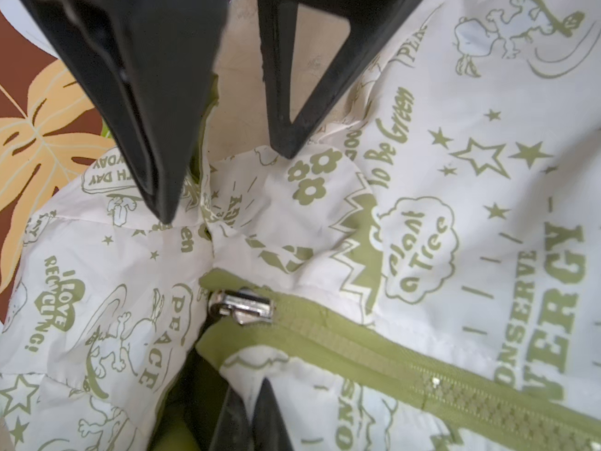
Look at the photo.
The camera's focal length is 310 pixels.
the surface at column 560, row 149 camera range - 0.15m
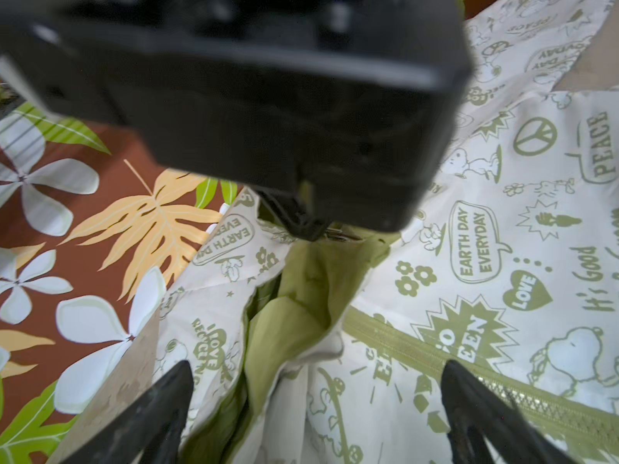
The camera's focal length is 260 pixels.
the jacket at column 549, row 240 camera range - 0.19m
